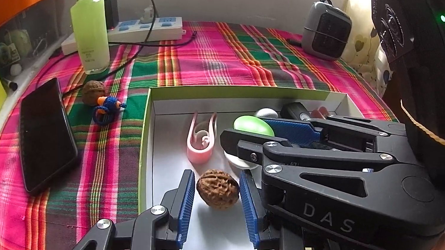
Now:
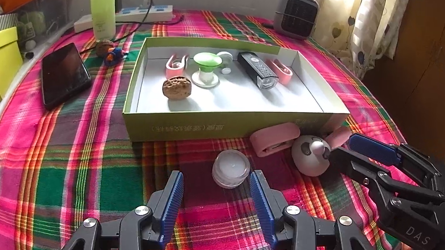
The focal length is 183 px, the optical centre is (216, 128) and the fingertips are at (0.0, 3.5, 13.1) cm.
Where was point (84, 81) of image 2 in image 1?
[70, 158]
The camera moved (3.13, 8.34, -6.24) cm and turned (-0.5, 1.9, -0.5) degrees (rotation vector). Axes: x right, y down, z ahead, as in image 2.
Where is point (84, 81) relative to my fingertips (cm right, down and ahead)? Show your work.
In image 1: (70, 158)
Lens distortion: too large to triangulate
Estimated depth: about 18.0 cm
Right of the camera: about -16.5 cm
Down from the camera: about -5.9 cm
From the fingertips = (right, down, depth) - fingertips = (-16.5, -5.9, 18.0) - (0.0, 3.5, 13.1) = (-16.5, -9.4, 4.9) cm
Between the fingers? no
